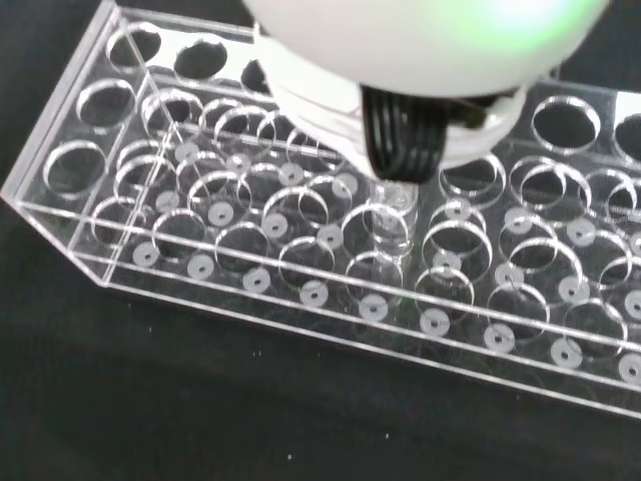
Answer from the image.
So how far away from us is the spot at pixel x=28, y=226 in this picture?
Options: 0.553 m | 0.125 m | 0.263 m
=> 0.263 m
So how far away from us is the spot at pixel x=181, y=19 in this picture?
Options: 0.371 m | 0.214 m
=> 0.214 m
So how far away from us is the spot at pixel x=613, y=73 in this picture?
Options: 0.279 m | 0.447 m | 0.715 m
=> 0.279 m
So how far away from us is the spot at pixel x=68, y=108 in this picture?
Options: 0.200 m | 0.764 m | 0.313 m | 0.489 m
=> 0.200 m
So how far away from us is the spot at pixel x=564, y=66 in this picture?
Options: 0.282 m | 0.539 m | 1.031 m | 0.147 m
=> 0.282 m
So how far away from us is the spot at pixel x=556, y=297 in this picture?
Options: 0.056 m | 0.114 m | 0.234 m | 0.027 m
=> 0.234 m
